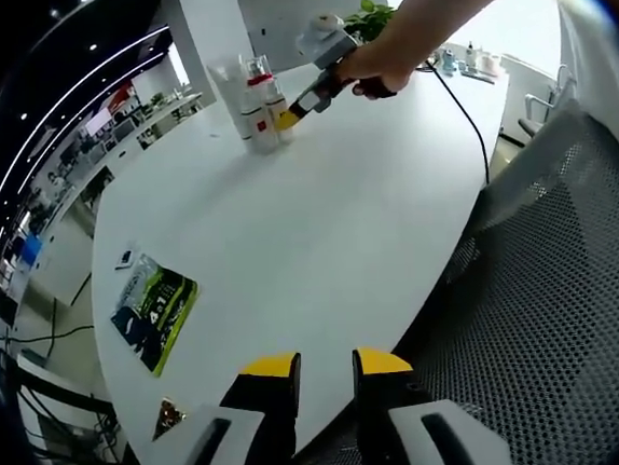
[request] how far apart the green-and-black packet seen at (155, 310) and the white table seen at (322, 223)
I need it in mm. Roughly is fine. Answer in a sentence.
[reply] The distance of the green-and-black packet seen at (155, 310) from the white table seen at (322, 223) is about 218 millimeters.
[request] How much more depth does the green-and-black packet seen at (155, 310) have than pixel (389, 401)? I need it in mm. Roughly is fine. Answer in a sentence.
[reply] Taking pixel (389, 401) as the reference, the green-and-black packet seen at (155, 310) is farther away by 150 millimeters.
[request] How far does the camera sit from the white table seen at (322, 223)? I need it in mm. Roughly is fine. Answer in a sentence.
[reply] The estimated depth of the white table seen at (322, 223) from the camera is 235 millimeters.
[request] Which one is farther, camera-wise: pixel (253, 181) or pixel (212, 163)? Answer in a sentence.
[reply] In terms of distance to the camera, between pixel (253, 181) and pixel (212, 163) the larger belongs to pixel (212, 163).
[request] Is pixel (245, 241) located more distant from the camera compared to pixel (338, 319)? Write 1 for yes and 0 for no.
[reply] 1
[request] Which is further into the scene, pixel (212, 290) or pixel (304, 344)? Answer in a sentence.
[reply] Seen from the camera, of pixel (212, 290) and pixel (304, 344) the further one is pixel (212, 290).
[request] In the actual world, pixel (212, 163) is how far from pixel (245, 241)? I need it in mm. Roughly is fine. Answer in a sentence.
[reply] The distance of pixel (212, 163) from pixel (245, 241) is about 248 millimeters.
